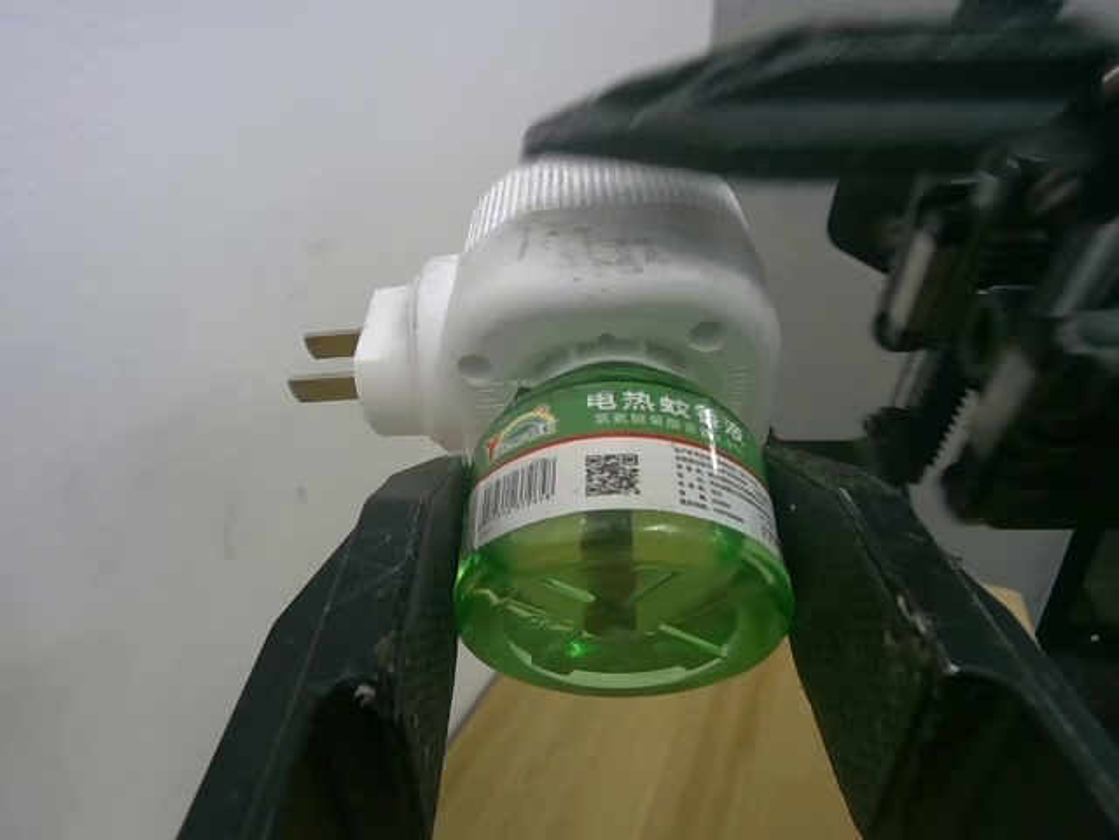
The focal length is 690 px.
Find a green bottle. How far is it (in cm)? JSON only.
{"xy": [623, 569], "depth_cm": 7.2}
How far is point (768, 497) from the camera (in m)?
0.08
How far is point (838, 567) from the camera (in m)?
0.07
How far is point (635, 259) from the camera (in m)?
0.09
